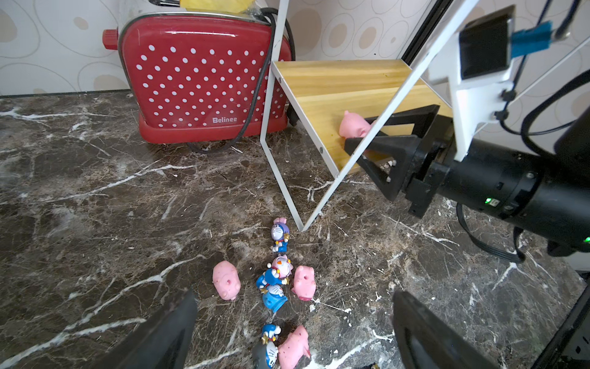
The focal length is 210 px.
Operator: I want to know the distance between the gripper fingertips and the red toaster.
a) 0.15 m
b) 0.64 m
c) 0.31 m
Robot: c)
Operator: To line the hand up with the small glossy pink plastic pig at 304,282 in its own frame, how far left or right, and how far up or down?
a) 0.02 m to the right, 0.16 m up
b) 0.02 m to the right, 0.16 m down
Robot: b)
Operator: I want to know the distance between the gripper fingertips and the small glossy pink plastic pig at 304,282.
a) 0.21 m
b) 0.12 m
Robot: a)
